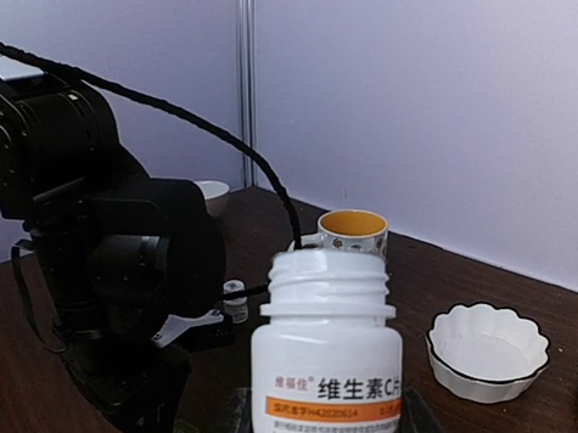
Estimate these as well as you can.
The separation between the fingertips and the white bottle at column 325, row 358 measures 2.8 centimetres.
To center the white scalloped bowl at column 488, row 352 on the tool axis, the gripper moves 18.9 centimetres to the right and 25.3 centimetres down.
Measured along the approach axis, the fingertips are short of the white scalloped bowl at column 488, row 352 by 25.3 centimetres.
